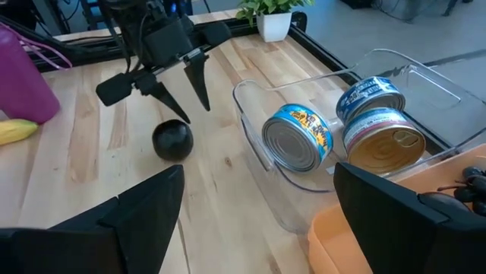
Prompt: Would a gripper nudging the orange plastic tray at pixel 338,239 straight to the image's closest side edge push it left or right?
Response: right

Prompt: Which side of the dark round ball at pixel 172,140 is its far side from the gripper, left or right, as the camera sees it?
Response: left

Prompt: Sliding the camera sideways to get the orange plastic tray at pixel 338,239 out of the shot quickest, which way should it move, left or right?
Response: left

